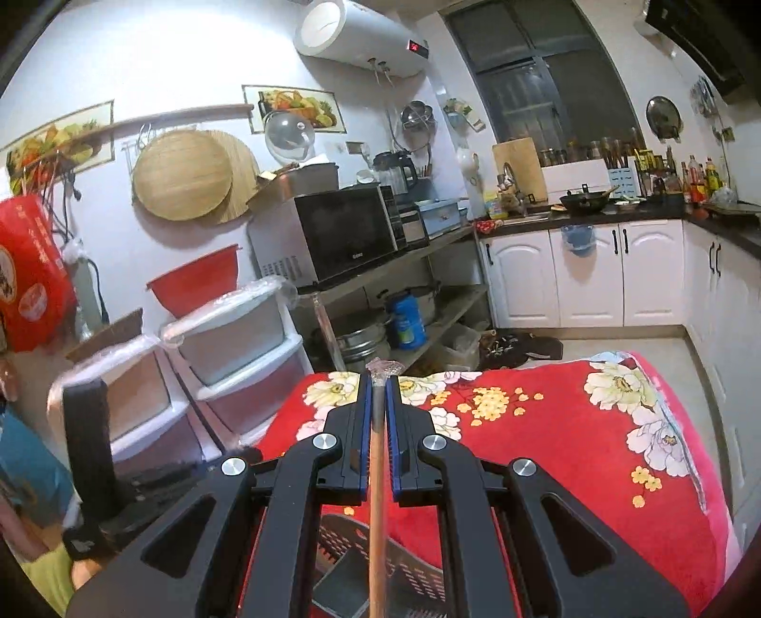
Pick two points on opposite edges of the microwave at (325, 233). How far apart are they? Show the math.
Real span ~ 28.2 cm
Endpoints: (315, 193), (339, 283)
Span in the image = sqrt((339 - 315)**2 + (283 - 193)**2) = 93 px
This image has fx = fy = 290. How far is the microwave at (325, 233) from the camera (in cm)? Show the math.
Depth = focal length * real span / span in the image = 290 * 28.2 / 93 = 87.9 cm
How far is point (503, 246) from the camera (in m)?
1.52
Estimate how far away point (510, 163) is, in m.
1.69
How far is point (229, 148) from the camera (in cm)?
88.2
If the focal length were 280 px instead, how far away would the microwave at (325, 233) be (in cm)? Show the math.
Depth = focal length * real span / span in the image = 280 * 28.2 / 93 = 84.9 cm
